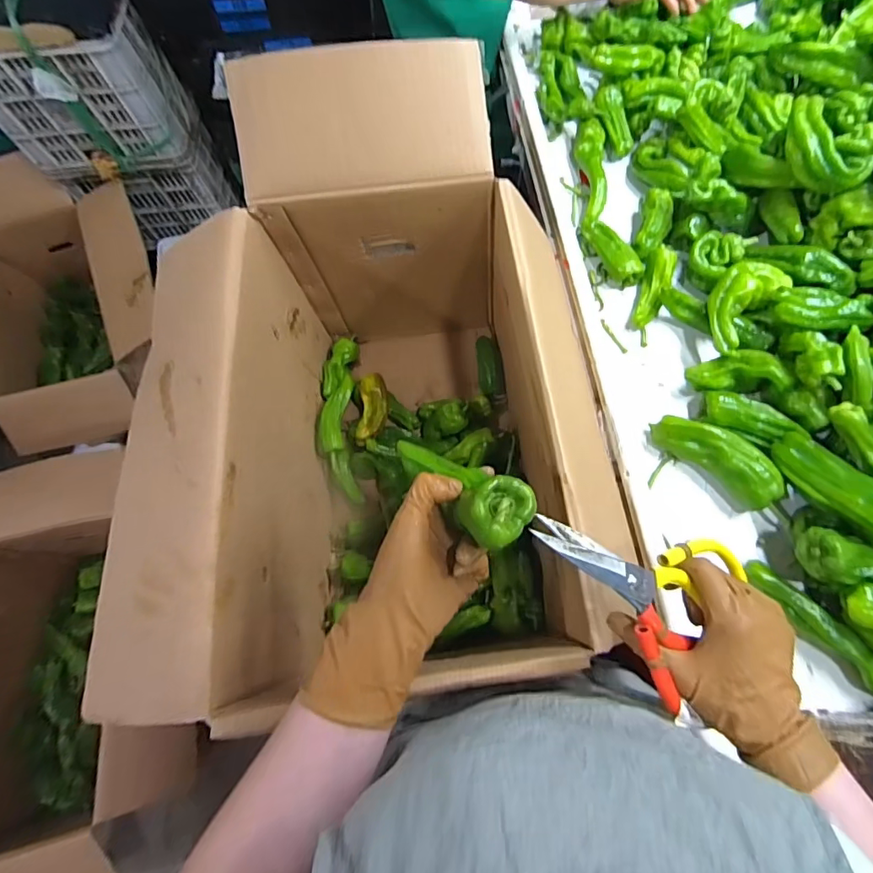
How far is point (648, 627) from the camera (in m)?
0.336
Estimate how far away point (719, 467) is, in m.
0.537
